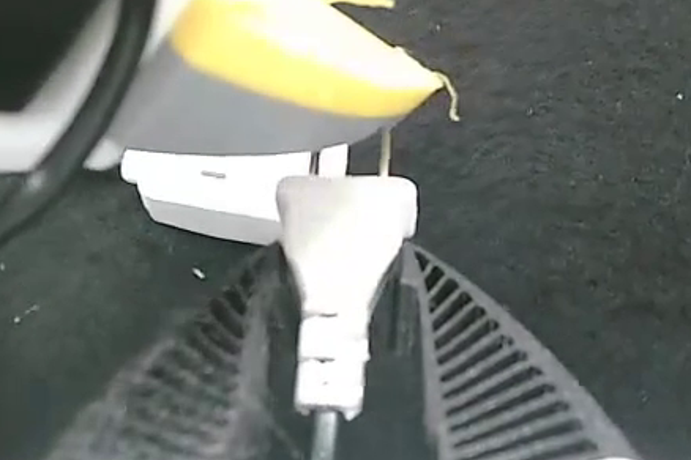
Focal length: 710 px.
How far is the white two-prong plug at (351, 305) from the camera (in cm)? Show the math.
Physical size ≈ 4.0 cm
Endpoints: (346, 177), (357, 415)
Size in the image = √((357 − 346)² + (415 − 177)²) = 238 px
Distance = focal length × physical size / size in the image = 710 × 4.0 / 238 = 11.9 cm
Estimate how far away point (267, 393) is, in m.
0.097
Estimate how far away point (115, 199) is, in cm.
19.4
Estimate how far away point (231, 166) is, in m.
0.181
